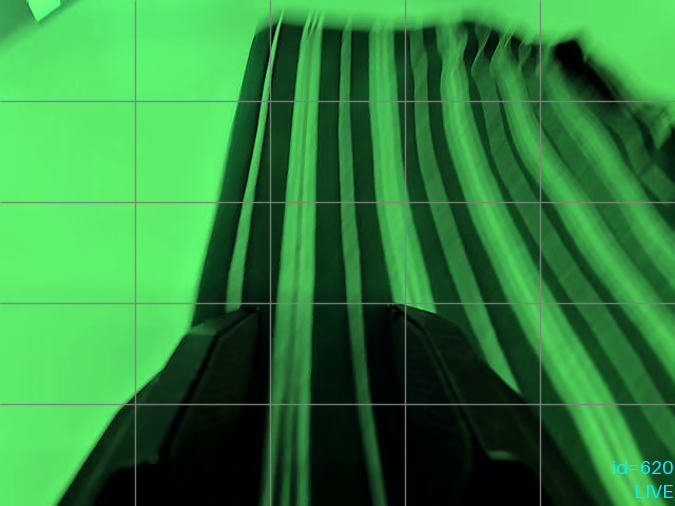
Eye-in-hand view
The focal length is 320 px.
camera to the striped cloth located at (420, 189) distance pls 133mm
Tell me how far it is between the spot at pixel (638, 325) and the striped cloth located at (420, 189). 89mm
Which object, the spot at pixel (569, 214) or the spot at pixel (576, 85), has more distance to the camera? the spot at pixel (576, 85)
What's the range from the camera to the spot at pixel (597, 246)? 125mm
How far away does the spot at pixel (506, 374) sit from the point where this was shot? 96mm
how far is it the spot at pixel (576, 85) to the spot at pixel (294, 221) 201mm
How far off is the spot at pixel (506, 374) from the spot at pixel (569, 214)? 81mm
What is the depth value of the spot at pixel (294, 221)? 115mm
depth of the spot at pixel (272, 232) 111mm
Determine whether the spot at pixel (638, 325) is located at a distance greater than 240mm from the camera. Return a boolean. false
